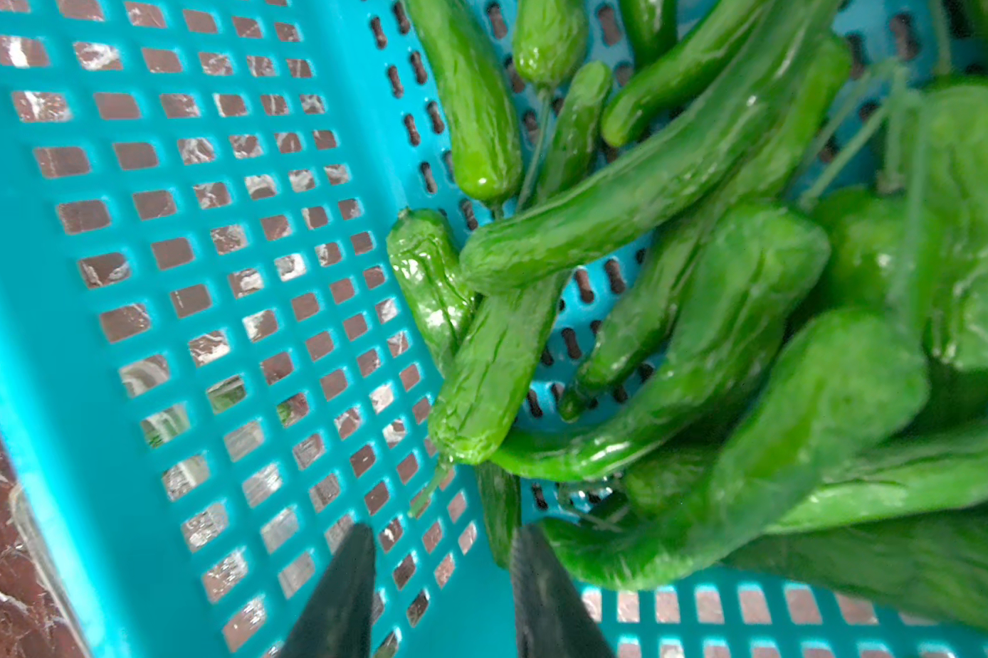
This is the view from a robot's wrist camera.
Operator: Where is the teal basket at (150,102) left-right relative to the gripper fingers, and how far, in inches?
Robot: 2.7in left
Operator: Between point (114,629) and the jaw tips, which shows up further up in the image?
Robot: the jaw tips
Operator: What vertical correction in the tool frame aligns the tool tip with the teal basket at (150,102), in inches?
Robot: 2.8in up
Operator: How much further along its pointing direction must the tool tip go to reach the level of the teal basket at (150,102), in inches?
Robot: 2.1in
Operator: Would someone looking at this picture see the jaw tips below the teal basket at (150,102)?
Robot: yes
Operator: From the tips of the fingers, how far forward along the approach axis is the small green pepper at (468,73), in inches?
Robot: 2.9in
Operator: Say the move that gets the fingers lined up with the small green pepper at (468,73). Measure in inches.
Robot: 0.2in right / 3.0in up
